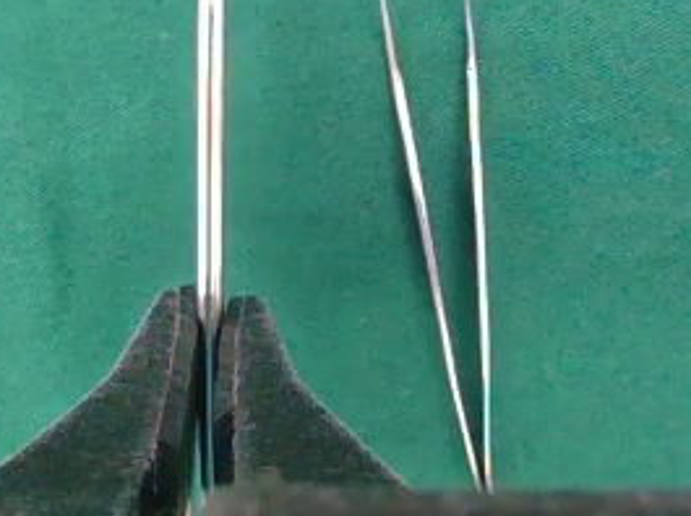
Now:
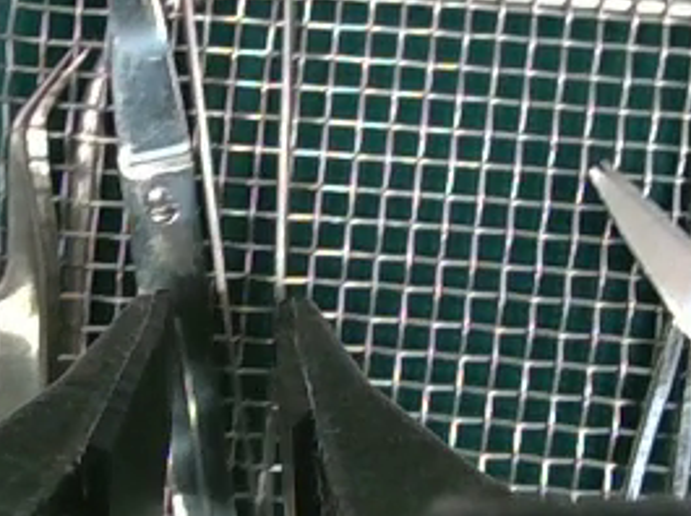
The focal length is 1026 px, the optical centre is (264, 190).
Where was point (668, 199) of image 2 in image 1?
out of view
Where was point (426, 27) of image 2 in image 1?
out of view
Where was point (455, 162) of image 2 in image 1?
out of view
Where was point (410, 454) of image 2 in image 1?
on the gripper
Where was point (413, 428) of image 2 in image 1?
on the gripper
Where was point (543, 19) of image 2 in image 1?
out of view
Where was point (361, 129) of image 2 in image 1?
out of view
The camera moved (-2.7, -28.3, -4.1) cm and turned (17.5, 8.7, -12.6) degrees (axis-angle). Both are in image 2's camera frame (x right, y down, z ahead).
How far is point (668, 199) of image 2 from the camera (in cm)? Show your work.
In image 1: out of view, so can't triangulate
Estimated depth ≈ 16.0 cm
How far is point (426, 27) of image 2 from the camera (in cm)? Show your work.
In image 1: out of view, so can't triangulate
Estimated depth ≈ 15.9 cm
